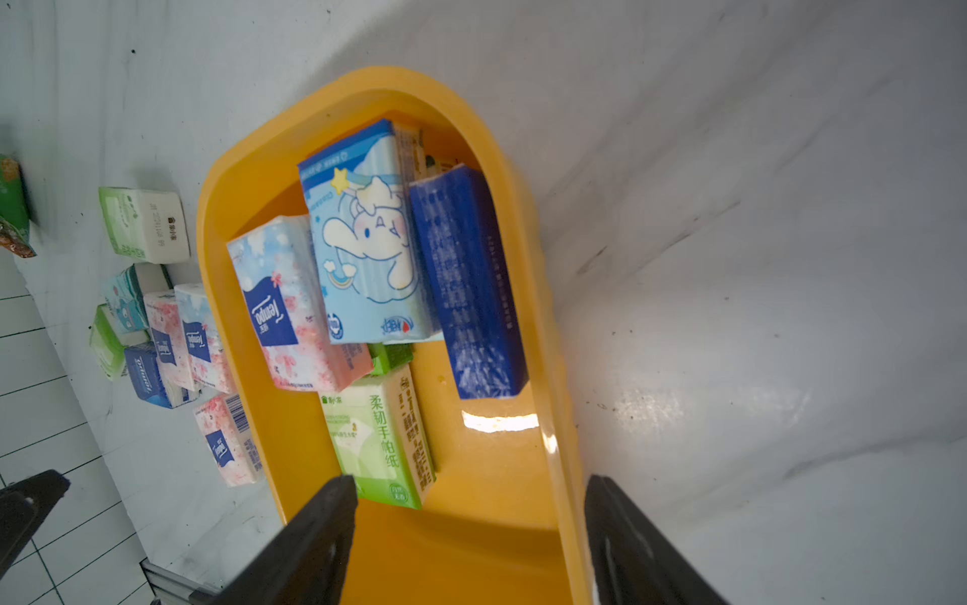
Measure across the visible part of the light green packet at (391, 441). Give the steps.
Real size ≈ 5.1 cm
Opposite edges: (337, 455), (424, 434)
Apparent size = sqrt((424 - 337)^2 + (455 - 434)^2) = 89 px
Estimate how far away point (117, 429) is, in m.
0.485
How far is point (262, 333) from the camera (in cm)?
15.9
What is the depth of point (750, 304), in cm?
12.4
